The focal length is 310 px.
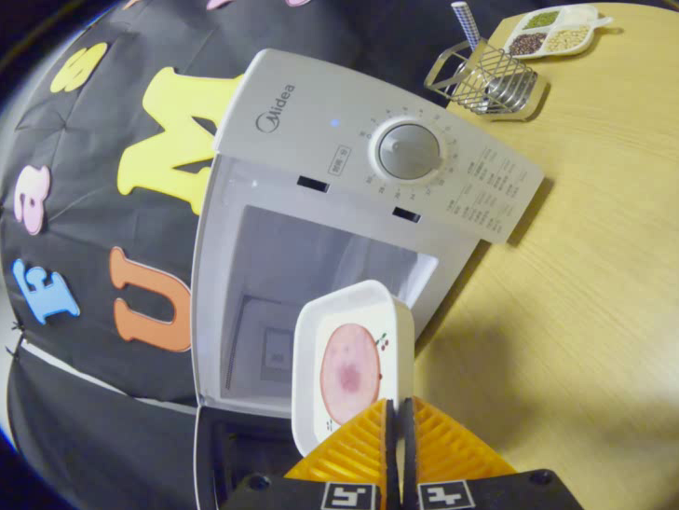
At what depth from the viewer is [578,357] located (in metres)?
0.137

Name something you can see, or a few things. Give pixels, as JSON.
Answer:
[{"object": "wire basket", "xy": [484, 80]}]

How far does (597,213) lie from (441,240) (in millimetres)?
138

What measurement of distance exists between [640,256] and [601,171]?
0.087 m

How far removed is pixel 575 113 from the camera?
0.590 feet

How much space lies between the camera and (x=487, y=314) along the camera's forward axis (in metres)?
0.237

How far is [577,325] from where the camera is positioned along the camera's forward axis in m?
0.147

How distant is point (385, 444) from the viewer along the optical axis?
0.089 m

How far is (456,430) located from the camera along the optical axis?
0.091 metres

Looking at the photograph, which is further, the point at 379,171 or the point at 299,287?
the point at 299,287

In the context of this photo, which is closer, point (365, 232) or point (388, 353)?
point (388, 353)

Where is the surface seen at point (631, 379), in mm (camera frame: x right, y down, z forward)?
(167, 79, 93)

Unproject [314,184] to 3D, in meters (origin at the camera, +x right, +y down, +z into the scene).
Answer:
(-0.020, -0.060, 0.215)

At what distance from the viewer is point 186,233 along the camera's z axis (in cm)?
63.9

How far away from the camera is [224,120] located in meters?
0.155

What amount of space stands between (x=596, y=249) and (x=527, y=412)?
147 millimetres

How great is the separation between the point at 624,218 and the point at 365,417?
0.213 metres
